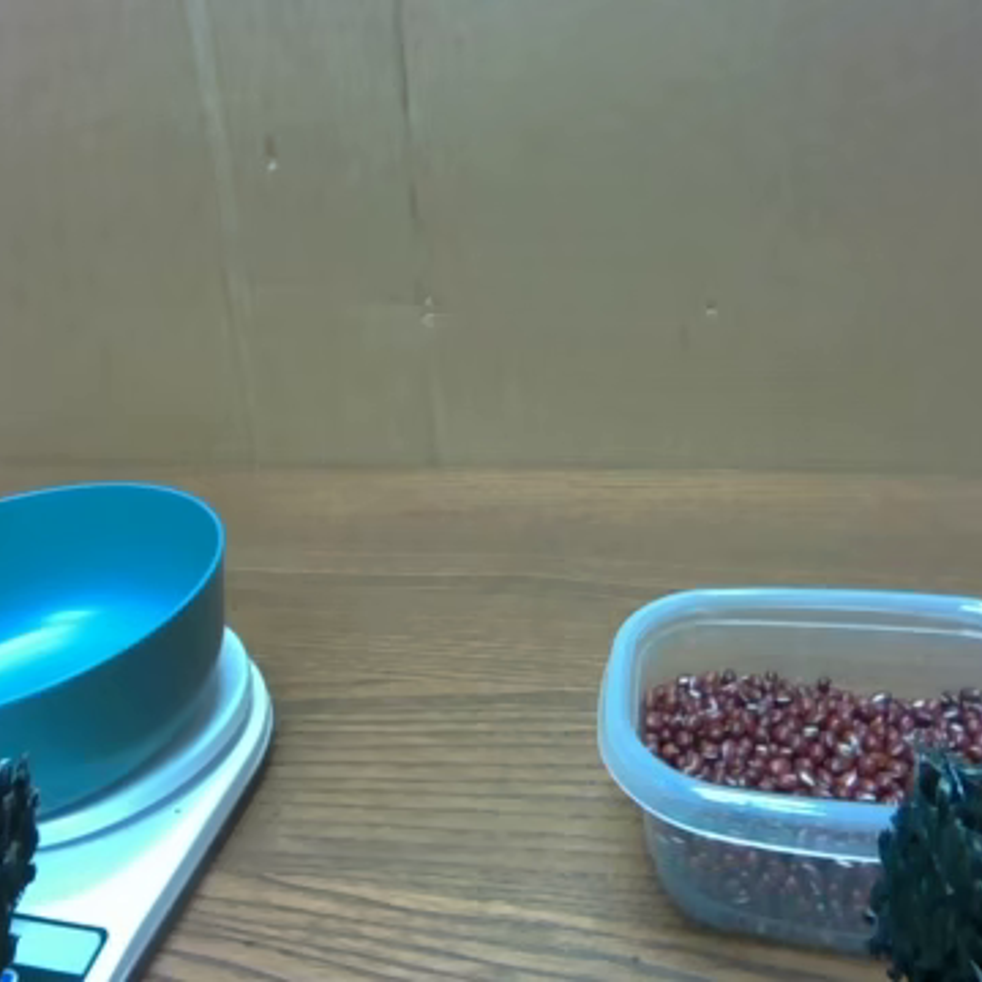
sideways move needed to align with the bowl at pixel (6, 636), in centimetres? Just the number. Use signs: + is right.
-21.0
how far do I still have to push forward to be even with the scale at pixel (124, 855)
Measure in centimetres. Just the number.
15.6
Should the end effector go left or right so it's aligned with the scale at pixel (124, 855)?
left
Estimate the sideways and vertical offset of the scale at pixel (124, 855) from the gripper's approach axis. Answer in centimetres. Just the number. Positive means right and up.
-12.3, -17.7
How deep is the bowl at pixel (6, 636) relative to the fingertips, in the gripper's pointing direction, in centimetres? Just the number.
25.8
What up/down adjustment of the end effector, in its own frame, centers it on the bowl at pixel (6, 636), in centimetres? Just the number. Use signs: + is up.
-15.4
